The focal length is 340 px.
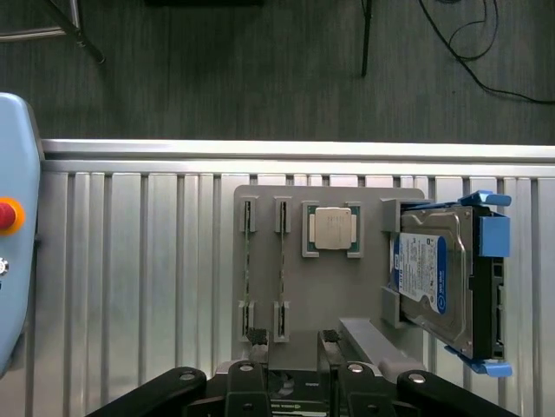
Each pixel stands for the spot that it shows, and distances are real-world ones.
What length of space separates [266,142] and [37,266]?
0.283m

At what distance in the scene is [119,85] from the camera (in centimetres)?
120.1

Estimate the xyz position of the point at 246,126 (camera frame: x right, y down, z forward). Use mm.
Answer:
(-107, -306, 1215)

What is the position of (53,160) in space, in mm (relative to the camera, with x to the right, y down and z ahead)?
(-245, -57, 370)

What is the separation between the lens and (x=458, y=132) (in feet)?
4.124

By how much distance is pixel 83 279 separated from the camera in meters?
0.368

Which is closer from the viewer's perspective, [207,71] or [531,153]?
[531,153]

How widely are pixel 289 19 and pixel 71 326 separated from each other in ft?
4.057

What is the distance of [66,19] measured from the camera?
0.998 meters

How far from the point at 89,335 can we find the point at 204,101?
3.276 feet

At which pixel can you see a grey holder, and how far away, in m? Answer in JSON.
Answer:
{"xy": [347, 292], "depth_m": 0.367}

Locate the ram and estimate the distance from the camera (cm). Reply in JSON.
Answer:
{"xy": [283, 269], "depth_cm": 36.3}

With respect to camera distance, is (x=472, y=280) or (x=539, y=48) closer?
(x=472, y=280)

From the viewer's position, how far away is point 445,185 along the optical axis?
1.254 feet

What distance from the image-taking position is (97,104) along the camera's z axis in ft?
3.918

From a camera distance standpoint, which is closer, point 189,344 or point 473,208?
point 473,208

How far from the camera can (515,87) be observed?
4.188 feet

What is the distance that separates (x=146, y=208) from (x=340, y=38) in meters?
1.145

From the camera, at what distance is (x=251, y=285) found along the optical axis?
36.4cm
